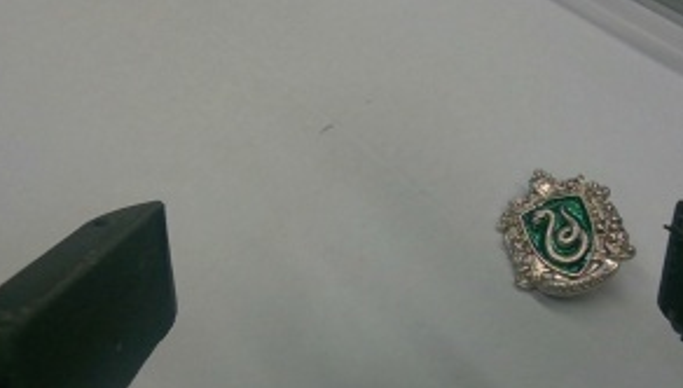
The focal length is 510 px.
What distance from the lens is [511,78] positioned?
0.19 m

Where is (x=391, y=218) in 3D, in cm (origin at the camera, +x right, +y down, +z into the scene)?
(1.6, 0.8, 16.3)

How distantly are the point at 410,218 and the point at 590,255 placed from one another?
54mm

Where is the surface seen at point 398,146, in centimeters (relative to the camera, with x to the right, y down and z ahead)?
(2.0, -1.7, 17.7)

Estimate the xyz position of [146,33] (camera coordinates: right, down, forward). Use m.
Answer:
(-0.082, -0.068, 0.218)

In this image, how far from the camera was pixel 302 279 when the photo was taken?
0.15 m

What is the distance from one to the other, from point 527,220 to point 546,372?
4.3 cm

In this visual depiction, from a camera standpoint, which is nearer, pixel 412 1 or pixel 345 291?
pixel 345 291

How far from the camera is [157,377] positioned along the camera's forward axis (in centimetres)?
14.4

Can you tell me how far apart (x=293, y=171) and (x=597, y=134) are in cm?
10.7

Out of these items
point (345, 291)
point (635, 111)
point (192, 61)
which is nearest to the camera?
point (345, 291)

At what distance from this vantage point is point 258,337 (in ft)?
0.48

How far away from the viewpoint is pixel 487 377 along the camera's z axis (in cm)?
13.6

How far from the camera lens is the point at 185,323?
0.15 m

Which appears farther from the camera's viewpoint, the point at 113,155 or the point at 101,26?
the point at 101,26

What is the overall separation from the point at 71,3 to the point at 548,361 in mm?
240

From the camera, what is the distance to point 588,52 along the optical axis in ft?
0.63

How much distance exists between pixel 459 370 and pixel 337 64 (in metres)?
0.12

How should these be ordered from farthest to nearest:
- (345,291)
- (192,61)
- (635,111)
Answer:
(192,61)
(635,111)
(345,291)

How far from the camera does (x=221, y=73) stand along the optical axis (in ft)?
0.66

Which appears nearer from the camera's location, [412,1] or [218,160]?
[218,160]

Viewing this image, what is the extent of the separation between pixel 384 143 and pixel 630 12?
122 millimetres

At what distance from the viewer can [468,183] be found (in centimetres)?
16.7
